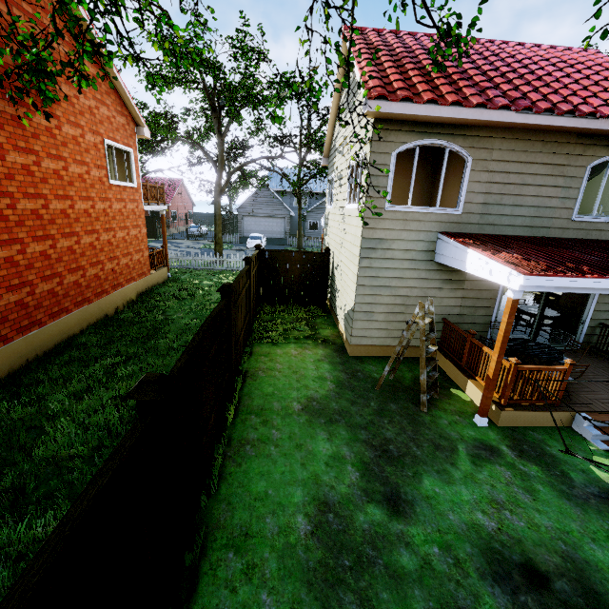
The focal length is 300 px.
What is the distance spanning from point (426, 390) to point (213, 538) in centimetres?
466

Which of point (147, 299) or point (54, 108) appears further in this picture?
point (147, 299)

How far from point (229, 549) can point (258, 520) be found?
1.54 feet

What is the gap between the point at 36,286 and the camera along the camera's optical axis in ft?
24.8

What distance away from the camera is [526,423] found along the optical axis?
20.4 feet

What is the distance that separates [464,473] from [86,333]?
10426 mm

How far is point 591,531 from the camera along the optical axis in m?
4.17

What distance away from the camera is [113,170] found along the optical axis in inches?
492

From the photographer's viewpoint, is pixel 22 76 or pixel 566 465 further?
pixel 22 76

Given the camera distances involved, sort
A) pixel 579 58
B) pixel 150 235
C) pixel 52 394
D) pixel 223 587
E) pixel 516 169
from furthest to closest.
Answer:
1. pixel 150 235
2. pixel 579 58
3. pixel 516 169
4. pixel 52 394
5. pixel 223 587

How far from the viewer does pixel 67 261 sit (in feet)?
28.1

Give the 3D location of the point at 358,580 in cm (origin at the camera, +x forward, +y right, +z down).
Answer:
(347, 61, 315)

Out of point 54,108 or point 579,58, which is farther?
point 579,58

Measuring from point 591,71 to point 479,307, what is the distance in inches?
283

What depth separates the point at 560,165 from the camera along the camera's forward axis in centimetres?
759

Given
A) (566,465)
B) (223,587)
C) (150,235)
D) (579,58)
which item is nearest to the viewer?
(223,587)

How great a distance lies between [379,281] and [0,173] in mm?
8944

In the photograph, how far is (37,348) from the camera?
764cm

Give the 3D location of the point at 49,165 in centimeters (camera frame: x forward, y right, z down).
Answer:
(781, -656, -358)

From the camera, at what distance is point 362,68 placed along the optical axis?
748 cm

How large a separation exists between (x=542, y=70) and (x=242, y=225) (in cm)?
3052

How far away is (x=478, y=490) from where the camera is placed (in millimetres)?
4699

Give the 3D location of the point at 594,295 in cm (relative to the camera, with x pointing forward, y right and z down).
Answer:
(870, 828, -26)
